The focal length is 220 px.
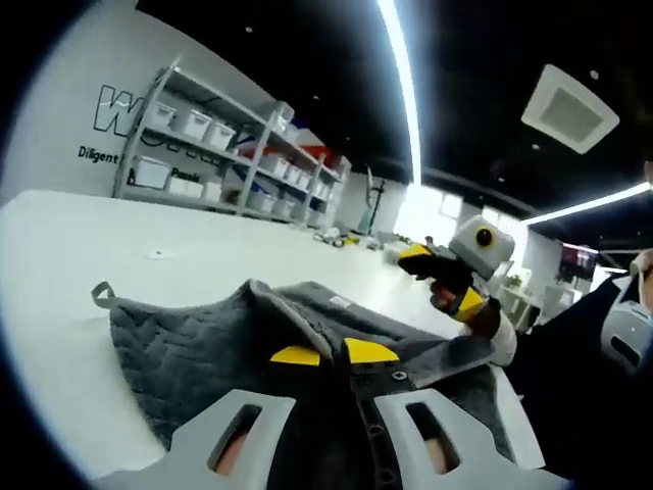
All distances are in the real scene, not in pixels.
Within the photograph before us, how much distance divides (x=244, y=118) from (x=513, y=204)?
5973mm

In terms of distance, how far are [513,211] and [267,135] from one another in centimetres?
584.8

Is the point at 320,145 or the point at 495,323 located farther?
the point at 320,145

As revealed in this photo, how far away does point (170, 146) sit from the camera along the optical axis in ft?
5.894

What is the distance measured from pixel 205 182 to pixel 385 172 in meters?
4.875

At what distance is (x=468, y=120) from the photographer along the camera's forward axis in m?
2.253

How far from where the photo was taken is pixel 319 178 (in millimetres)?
4730

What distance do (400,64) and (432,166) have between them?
345.6 centimetres

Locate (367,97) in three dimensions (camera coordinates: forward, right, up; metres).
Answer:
(2.607, 0.544, 2.137)

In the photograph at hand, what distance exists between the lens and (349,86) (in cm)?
242.9

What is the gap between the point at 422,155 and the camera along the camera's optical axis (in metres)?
4.119

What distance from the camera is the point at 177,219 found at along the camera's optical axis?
561 mm

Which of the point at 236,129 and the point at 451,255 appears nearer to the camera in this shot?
the point at 451,255

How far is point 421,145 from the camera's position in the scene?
12.136 ft

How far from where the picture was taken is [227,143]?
6.309ft

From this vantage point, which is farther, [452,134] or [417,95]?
[452,134]

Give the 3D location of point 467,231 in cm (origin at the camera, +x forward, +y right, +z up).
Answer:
(23.6, 17.5, 1.6)
